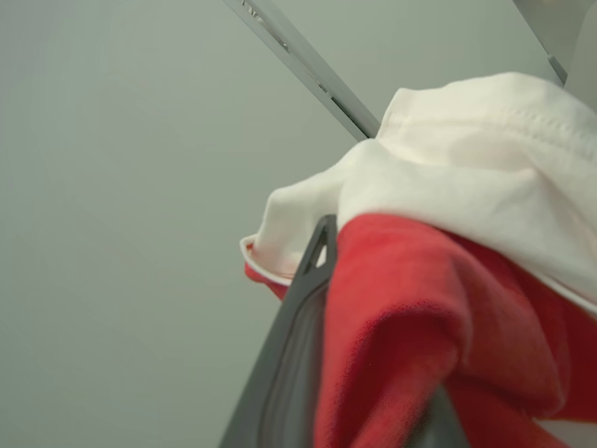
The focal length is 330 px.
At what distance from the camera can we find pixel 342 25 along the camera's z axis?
73.6cm

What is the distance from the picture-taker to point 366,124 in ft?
2.346

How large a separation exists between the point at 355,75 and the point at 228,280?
1.745 feet

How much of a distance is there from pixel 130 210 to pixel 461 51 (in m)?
0.896

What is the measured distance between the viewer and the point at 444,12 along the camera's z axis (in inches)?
31.60

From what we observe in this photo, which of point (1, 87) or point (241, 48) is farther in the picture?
point (241, 48)

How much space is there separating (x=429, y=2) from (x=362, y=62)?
28.5cm

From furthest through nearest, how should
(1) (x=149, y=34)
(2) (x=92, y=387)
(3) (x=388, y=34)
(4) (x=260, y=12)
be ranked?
(3) (x=388, y=34) → (4) (x=260, y=12) → (1) (x=149, y=34) → (2) (x=92, y=387)

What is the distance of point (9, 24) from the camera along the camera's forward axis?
0.444 meters

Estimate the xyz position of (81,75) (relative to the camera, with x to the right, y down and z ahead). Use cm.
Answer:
(-30.6, -21.1, 47.7)

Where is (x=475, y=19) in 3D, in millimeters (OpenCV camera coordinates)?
(493, -572, 831)

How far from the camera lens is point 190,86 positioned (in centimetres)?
55.3

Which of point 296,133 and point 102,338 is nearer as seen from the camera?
point 102,338

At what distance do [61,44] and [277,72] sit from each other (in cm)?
34.4

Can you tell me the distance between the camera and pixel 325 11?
0.721 meters

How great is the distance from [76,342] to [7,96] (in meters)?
0.330

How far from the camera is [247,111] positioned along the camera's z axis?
595 millimetres

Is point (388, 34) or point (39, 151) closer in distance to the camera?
point (39, 151)

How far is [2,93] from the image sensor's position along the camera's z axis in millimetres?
440

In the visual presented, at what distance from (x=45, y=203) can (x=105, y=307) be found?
0.161m

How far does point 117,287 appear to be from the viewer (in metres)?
0.456

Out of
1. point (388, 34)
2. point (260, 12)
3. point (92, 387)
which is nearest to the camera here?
point (92, 387)

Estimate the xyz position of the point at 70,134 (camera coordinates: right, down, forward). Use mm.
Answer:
(-306, -121, 462)
